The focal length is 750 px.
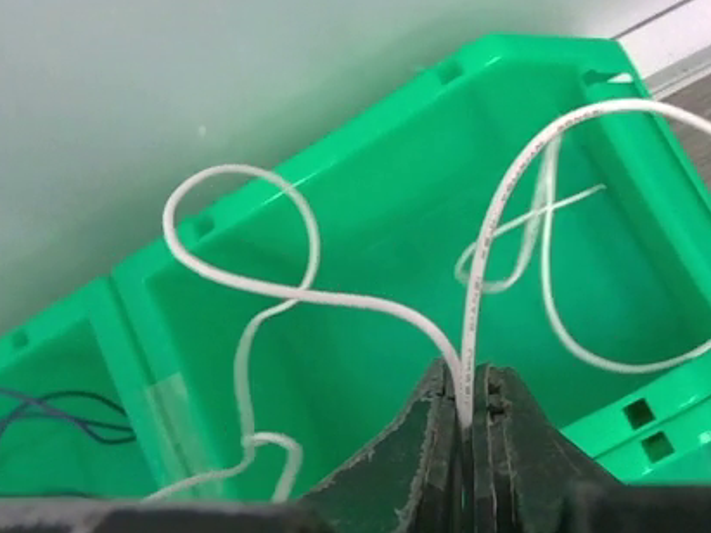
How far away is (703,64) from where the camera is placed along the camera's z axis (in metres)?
0.270

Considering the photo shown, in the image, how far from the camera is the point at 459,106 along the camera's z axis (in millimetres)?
230

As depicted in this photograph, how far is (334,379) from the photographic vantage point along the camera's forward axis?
300 millimetres

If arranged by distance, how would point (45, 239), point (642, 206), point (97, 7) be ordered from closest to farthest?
point (97, 7) → point (642, 206) → point (45, 239)

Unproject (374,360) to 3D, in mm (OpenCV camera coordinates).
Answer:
(8, 37, 295)

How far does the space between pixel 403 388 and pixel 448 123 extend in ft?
0.350

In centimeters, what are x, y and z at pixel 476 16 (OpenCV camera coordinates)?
(4.0, -8.3, 24.6)

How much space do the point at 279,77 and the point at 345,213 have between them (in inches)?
1.97

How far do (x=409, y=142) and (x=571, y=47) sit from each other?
0.204 feet

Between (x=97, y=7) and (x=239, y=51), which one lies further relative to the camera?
(x=239, y=51)

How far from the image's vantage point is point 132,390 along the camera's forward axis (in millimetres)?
241

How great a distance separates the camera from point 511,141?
0.867 feet

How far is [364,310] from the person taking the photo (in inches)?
11.81

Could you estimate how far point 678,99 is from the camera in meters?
0.270

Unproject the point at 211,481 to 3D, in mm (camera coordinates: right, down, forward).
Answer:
(-41, 63, 228)

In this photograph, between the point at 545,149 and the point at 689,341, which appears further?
the point at 545,149

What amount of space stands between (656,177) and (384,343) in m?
0.122

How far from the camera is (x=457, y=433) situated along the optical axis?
114 mm

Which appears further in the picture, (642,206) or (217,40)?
(642,206)

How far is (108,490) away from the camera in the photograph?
327 millimetres

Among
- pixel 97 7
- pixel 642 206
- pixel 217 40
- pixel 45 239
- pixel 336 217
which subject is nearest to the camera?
pixel 97 7

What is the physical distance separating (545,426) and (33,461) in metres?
0.279

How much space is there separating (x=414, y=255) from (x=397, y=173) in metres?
0.048
